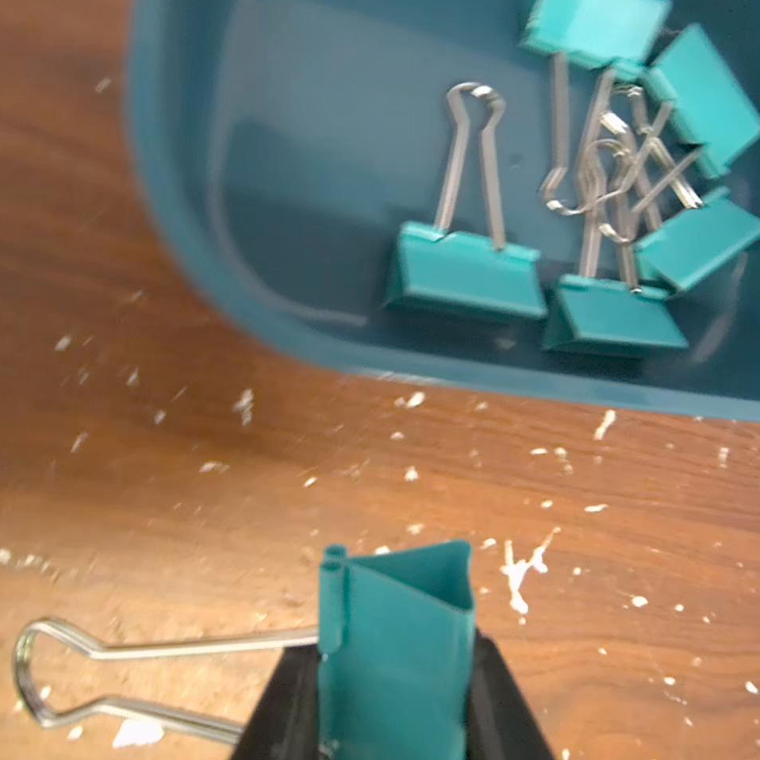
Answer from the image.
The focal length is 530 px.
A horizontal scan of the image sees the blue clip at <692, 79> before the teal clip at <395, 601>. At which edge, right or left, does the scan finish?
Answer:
left
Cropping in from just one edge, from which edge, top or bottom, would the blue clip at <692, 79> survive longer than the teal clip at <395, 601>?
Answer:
bottom
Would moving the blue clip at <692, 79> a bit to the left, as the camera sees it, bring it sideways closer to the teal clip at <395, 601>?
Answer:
yes
